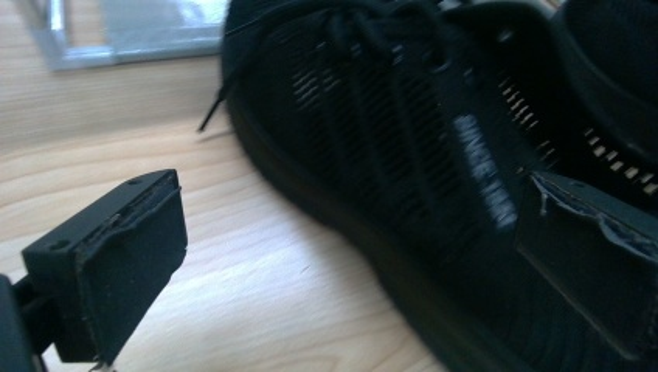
Guess how far the surface at x=193, y=157 is from the lens. 7.4 inches.
What's the distance to the surface at x=33, y=163 from the camera position? 6.6 inches.
So which is further, the surface at x=42, y=65 or the surface at x=489, y=306? The surface at x=42, y=65.
Camera-to-surface at x=562, y=273 range? 2.9 inches.
is the surface at x=576, y=222 closer than 6 inches to the camera
Reply YES or NO. YES.
The surface at x=489, y=306 to the surface at x=205, y=51, how far? 9.0 inches.
